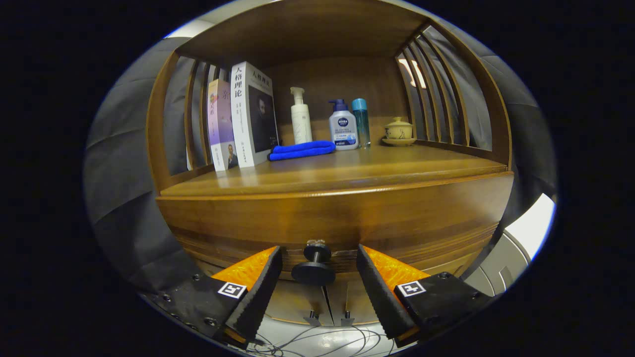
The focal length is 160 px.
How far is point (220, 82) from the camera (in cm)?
22.6
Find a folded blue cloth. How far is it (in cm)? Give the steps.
Position in the image: (302, 149)
Endpoints: (270, 154), (335, 145)
Size in pixels = sqrt((335 - 270)^2 + (154 - 145)^2) = 66 px
Actual size ≈ 13.3 cm
Depth = focal length * actual size / size in pixels = 160 * 13.3 / 66 = 32.2 cm
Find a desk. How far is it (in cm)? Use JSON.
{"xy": [347, 173], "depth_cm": 15.2}
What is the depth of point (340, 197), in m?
0.128
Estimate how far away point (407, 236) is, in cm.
13.3
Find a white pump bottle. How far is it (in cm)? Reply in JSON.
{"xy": [300, 116], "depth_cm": 34.6}
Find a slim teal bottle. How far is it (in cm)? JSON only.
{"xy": [361, 121], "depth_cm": 34.8}
